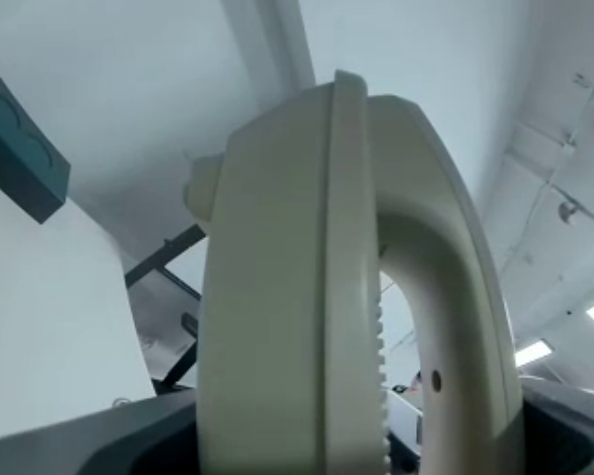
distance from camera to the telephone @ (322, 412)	5.8 centimetres
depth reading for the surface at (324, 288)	6.5 centimetres
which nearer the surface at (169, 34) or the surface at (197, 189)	the surface at (197, 189)
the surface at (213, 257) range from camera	7.7 centimetres
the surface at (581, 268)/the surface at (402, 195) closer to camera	the surface at (402, 195)
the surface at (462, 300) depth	6.3 centimetres
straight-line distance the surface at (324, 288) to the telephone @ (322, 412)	2.8 centimetres
